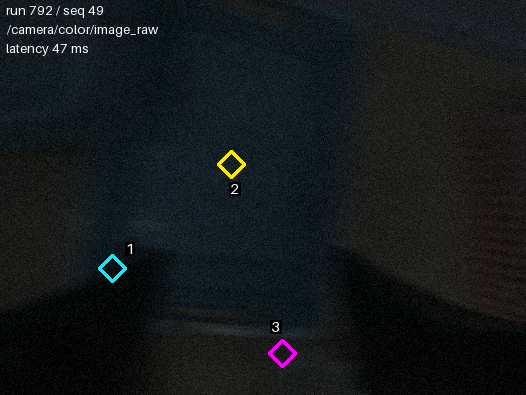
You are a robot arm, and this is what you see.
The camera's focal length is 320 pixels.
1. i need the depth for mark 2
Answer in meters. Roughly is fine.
0.35 metres.
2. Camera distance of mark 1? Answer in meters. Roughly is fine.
0.32 metres.
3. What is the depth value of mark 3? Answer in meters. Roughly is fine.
0.36 metres.
